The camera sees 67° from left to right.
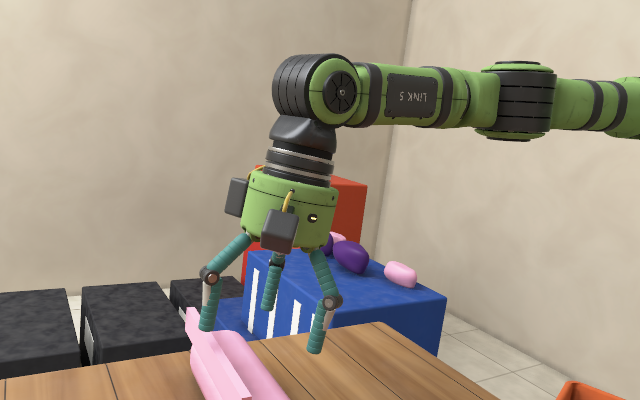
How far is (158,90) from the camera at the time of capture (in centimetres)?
259.2

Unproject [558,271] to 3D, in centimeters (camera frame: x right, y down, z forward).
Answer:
(120.3, 36.1, 242.9)

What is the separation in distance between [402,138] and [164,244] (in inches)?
69.17

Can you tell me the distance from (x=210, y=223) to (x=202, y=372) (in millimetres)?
2505

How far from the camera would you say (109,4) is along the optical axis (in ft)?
7.832

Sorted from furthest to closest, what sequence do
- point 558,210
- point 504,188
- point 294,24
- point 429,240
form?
point 429,240
point 294,24
point 504,188
point 558,210

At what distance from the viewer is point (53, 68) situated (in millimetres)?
2319

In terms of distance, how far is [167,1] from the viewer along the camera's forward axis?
2524 millimetres

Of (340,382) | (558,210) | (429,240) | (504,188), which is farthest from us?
(429,240)

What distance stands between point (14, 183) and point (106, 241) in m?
0.524

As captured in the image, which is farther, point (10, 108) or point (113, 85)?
point (113, 85)

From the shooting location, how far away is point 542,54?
8.274 feet

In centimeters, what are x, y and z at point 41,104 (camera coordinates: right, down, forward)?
(-134.4, -46.1, 232.3)

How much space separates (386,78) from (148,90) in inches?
93.38

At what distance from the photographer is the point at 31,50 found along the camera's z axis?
7.407ft

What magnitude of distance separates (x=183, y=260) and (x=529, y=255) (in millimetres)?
1953

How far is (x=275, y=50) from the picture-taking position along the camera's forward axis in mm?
2897

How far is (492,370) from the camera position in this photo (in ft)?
7.699

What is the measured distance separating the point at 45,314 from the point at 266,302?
1.526 meters

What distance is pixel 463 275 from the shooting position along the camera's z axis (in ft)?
9.637

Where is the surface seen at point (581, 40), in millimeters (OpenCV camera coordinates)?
(1276, -778, 2349)

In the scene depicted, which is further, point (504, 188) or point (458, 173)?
point (458, 173)

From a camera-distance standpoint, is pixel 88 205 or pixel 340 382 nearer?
pixel 340 382
